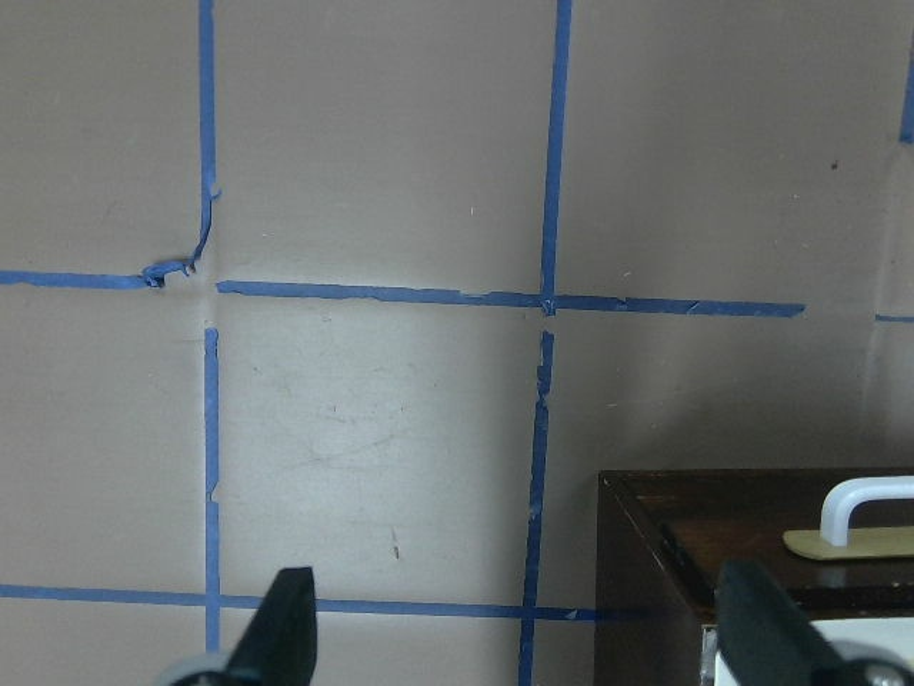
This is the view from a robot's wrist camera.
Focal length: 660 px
### How far left or right of the fingertips is the handle?
right: 0.188 meters

### Robot, how far forward along the gripper's axis is the handle from your fingertips?
0.171 meters

